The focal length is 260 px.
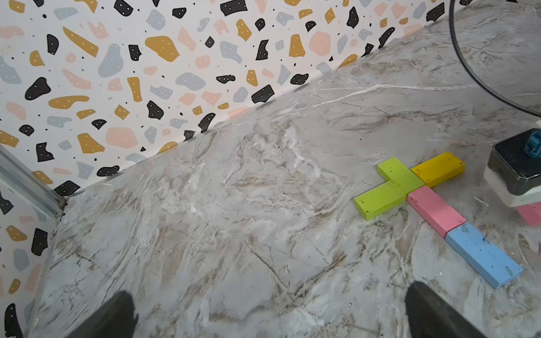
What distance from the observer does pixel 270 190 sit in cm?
42.3

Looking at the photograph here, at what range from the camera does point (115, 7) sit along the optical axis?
0.409 m

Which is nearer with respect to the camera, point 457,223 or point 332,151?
point 457,223

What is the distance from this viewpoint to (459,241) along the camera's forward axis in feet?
0.975

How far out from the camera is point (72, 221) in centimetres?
48.9

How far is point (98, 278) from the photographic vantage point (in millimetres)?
391

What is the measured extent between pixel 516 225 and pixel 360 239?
0.170 meters

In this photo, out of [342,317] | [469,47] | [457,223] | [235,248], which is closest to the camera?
[342,317]

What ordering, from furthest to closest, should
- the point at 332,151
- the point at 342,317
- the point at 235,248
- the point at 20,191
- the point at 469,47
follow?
the point at 469,47 > the point at 20,191 > the point at 332,151 > the point at 235,248 > the point at 342,317

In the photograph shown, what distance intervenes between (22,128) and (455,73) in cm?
81.3

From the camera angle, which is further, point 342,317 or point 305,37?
point 305,37

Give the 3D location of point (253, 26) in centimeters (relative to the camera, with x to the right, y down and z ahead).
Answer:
(-3.5, -27.1, 51.5)

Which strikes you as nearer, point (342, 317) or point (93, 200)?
point (342, 317)

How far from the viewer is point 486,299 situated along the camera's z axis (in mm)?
272

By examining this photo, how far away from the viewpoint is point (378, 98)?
50.7 cm

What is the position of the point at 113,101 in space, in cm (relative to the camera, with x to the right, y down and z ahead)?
(-30.5, -12.4, 49.0)

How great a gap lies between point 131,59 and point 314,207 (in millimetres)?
407

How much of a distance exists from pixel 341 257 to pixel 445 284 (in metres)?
0.106

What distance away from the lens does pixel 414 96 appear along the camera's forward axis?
0.488m

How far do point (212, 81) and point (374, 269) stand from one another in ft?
1.446

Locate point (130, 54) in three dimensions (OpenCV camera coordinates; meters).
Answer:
(-0.256, -0.195, 0.457)

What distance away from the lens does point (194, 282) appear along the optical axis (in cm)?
35.2

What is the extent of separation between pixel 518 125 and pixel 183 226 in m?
0.527
